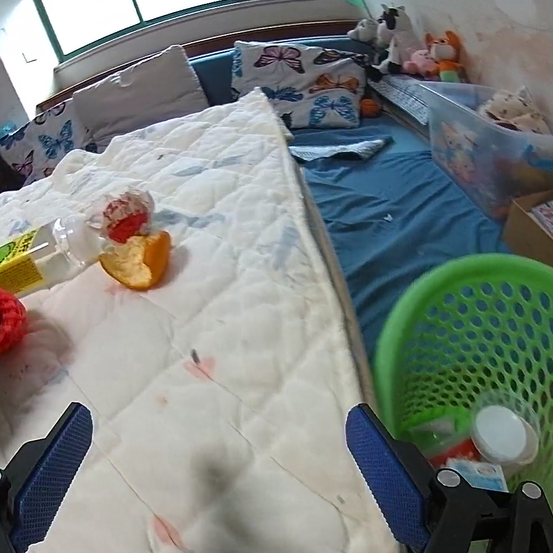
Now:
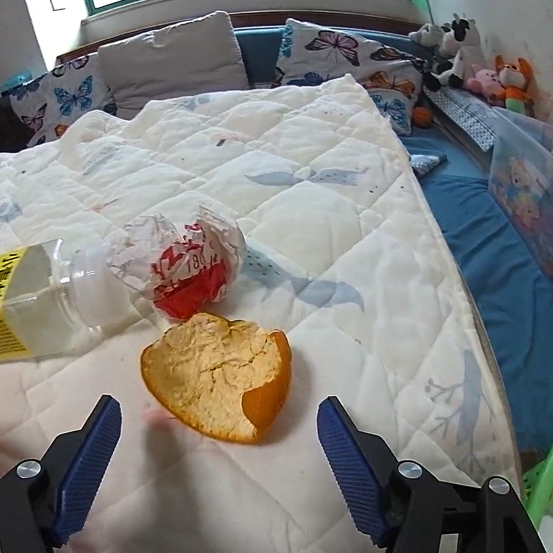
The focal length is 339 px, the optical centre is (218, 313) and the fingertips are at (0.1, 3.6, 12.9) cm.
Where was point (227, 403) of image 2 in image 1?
[140, 268]
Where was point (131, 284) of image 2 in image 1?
[95, 227]
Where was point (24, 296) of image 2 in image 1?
[42, 244]
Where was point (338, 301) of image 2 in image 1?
[211, 222]
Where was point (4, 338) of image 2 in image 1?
[30, 272]
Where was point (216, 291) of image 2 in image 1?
[140, 226]
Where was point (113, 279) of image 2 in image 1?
[88, 228]
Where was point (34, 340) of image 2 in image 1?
[47, 271]
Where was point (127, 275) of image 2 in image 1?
[93, 222]
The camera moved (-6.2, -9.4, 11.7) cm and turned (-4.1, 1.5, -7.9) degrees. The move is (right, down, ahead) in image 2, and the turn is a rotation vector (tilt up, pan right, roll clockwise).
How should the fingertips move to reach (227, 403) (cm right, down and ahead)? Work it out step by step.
In image 1: (140, 268)
Lens distortion: small
Without the rotation = (140, 268) rotated by (4.1, -1.5, 7.9) degrees = (138, 232)
Parallax in y = 232 - 403 = -171 px
Pixels from centre = 232 - 313 = -81 px
Depth = (focal length · move down - pixels from centre · move ahead) / parallax = (339 · (-9.4) - (-81) · 11.7) / (-171) = (-3186.6 - (-947.7)) / (-171) = -2238.9 / (-171) = 13.1 cm
Right of the camera = (x - centre x) · depth / focal length = (227 - 218) · 13.1 / 339 = 0.3 cm
Down from the camera = (y - centre y) · depth / focal length = (403 - 313) · 13.1 / 339 = 3.5 cm
From the fingertips = (right, down, depth) - fingertips = (0.3, 3.5, 13.1) - (0.1, 3.6, 12.9) = (0.2, -0.1, 0.2) cm
Is that point where the fingertips would close? yes
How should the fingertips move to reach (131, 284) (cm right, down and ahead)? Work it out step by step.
In image 1: (95, 227)
Lens distortion: too large to triangulate
Depth ≈ 14.0 cm
Right of the camera = (x - centre x) · depth / focal length = (131 - 218) · 14.0 / 339 = -3.6 cm
Down from the camera = (y - centre y) · depth / focal length = (284 - 313) · 14.0 / 339 = -1.2 cm
From the fingertips = (right, down, depth) - fingertips = (-3.6, -1.2, 14.0) - (0.1, 3.6, 12.9) = (-3.7, -4.8, 1.1) cm
Is that point where the fingertips would close? no
